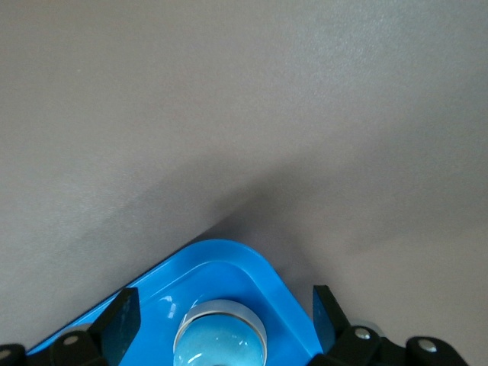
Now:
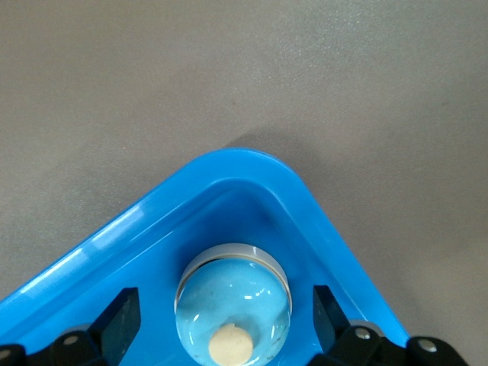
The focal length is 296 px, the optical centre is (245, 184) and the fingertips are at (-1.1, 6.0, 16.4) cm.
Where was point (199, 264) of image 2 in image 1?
[195, 316]
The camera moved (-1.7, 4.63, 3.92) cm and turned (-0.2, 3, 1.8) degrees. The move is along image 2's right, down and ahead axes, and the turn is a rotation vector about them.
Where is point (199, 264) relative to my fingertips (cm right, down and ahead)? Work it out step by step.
Same point in image 1: (195, 316)
Lens distortion: small
Without the rotation = (195, 316) rotated by (0.2, -3, -1.8) degrees = (183, 318)
Shift in y = 318 - 264 = 54 px
Pixels from centre = 318 - 184 = 134 px
Depth = (focal length * move down - pixels from centre * move ahead) / shift = (296 * 4.63 - 134 * 3.92) / 54 = (1370.48 - 525.28) / 54 = 845.2 / 54 = 15.7 cm
Right of the camera = (x - centre x) * depth / focal length = (199 - 245) * 15.7 / 296 = -2.4 cm
Down from the camera = (y - centre y) * depth / focal length = (264 - 184) * 15.7 / 296 = 4.2 cm
From the fingertips = (right, down, depth) - fingertips = (-2.4, 4.2, 15.7) - (-1.1, 6.0, 16.4) = (-1.3, -1.8, -0.7) cm
Between the fingers? no
